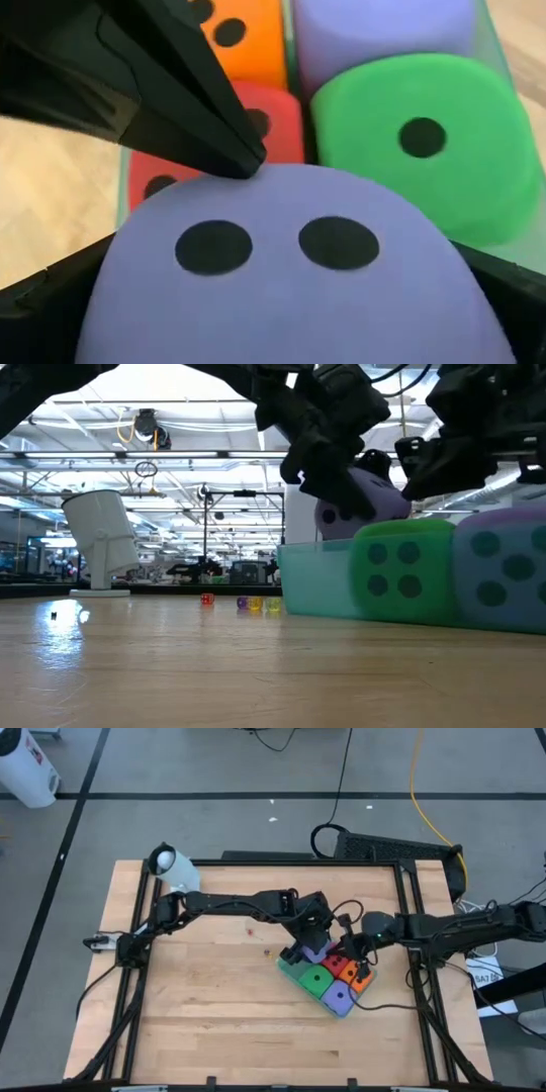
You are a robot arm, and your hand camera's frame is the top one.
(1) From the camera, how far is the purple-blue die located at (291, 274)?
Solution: approx. 2.7 inches
